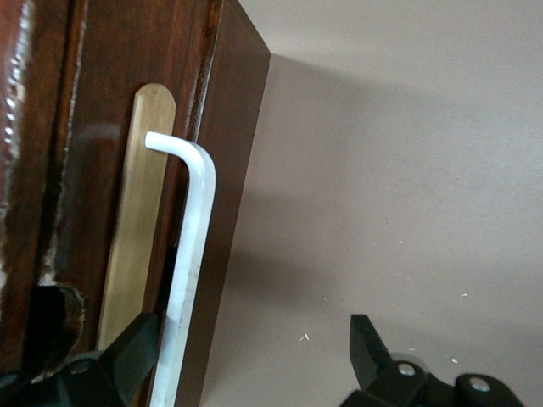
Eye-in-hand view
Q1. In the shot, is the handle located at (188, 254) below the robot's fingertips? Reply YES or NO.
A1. NO

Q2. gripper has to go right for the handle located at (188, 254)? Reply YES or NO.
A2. NO

